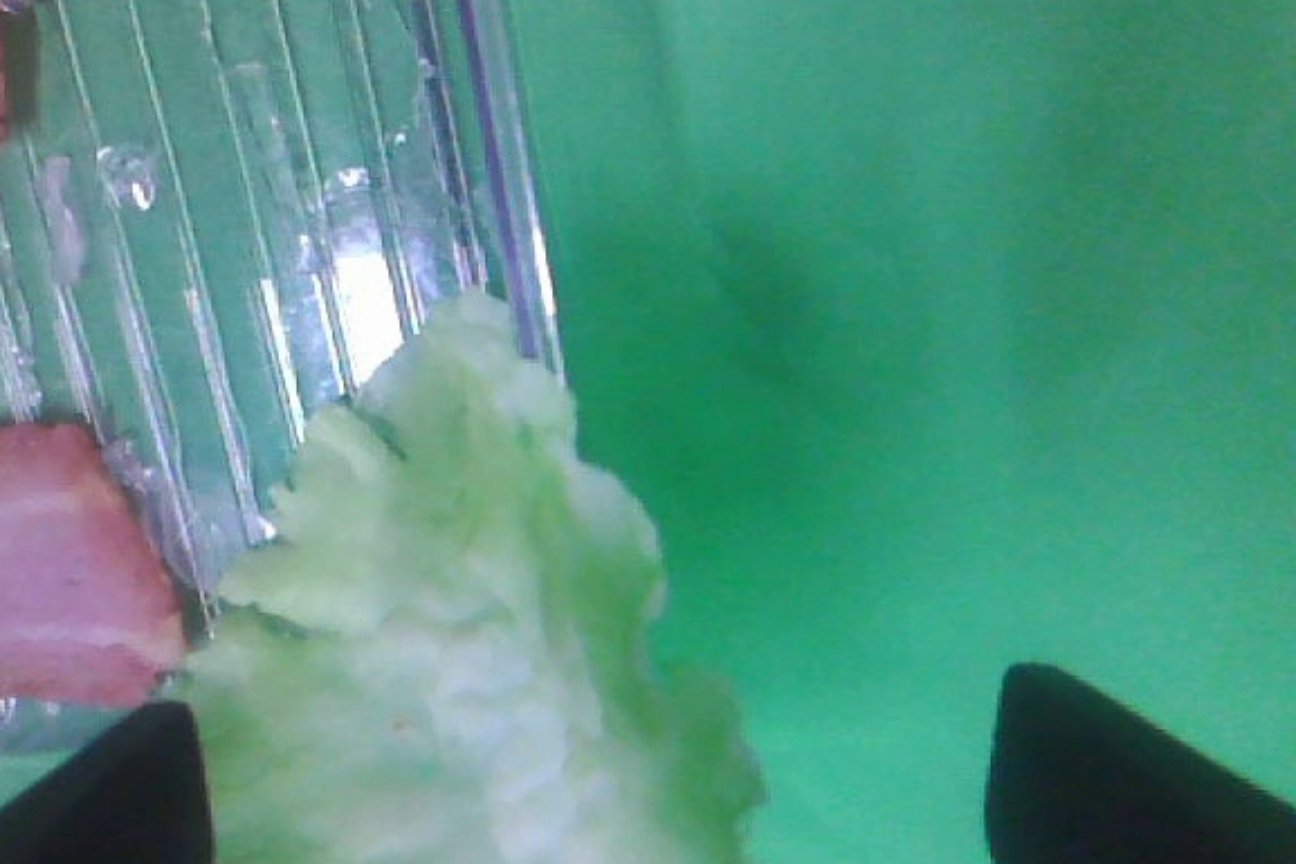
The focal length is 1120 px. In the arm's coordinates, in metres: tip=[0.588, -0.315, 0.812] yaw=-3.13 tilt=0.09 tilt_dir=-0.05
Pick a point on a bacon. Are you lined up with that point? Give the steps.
Bacon: at (10, 571)
Spot straight below the gripper: (581, 738)
Gap right in the picture ≈ -0.097 m
Gap up in the picture ≈ -0.010 m, ignoring height (the point only appears above the landing spot because of the viewpoint)
Picture right, in the arm's axes = (cos(yaw), sin(yaw)) = (cos(-3.13), sin(-3.13)) = (-1.000, -0.012)
Picture up, in the arm's axes = (-sin(yaw), cos(yaw)) = (0.012, -1.000)
Move = gap right × picture right + gap up × picture up = -0.097 × (-1.000, -0.012) + (-0.010) × (0.012, -1.000) = (0.097, 0.011) m
Target = tip + move = (0.588, -0.315) + (0.097, 0.011) = (0.685, -0.304) m
Length of the move = √(0.097² + 0.011²) = 0.098 m
Lined up (within 0.02 m)? 0.098 ≥ 0.02, so no
